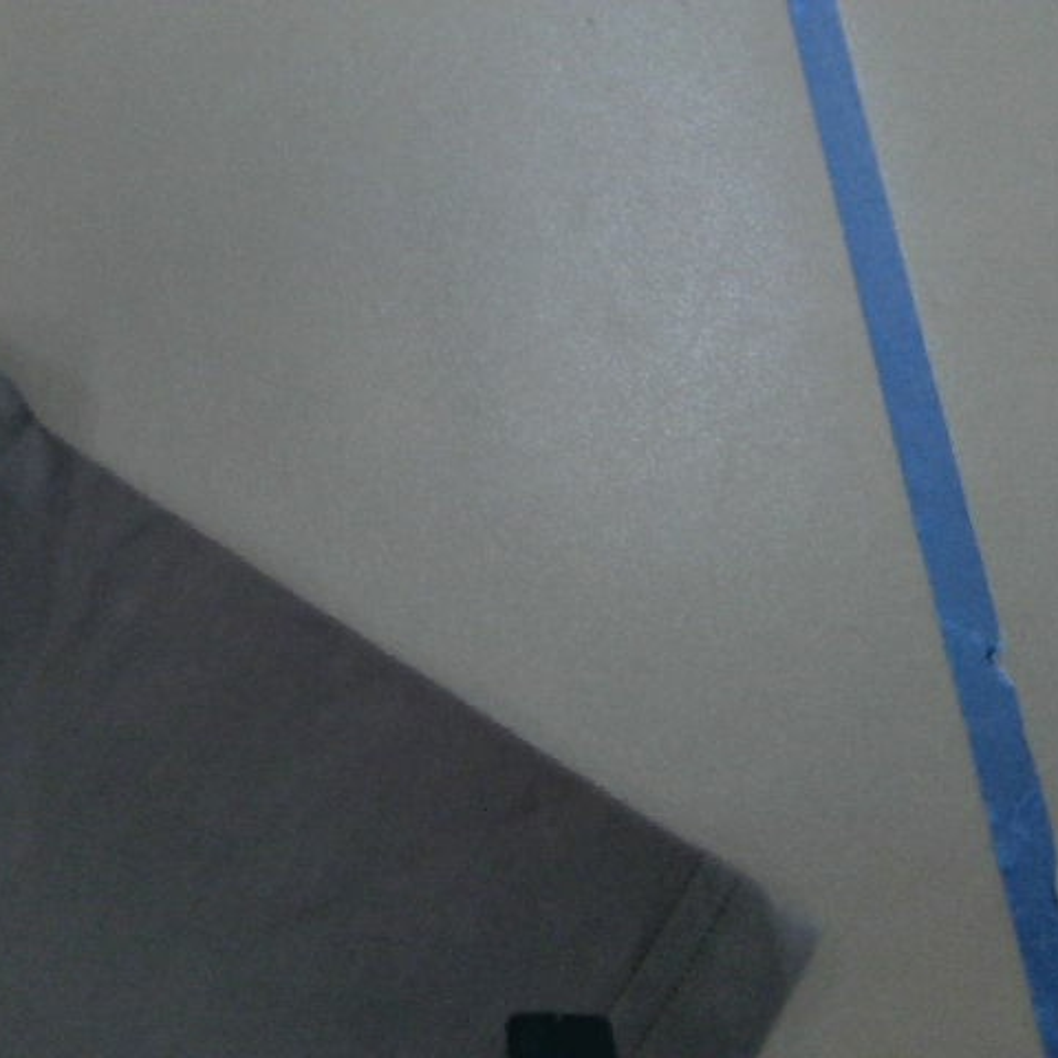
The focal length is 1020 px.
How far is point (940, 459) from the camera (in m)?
0.19
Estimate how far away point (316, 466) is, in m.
0.20
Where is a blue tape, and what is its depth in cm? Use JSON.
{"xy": [1026, 849], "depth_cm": 17.1}
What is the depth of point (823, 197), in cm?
20.8
